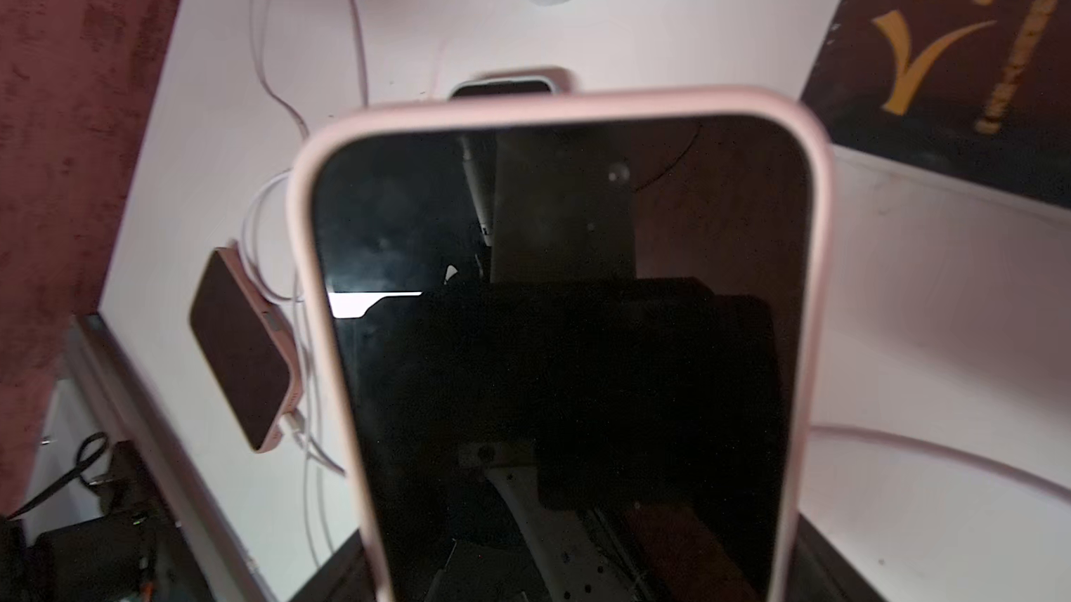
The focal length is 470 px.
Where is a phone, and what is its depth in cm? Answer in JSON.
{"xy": [513, 465], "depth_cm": 7.6}
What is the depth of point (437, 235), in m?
0.07
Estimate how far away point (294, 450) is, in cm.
31.8
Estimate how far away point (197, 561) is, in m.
0.37
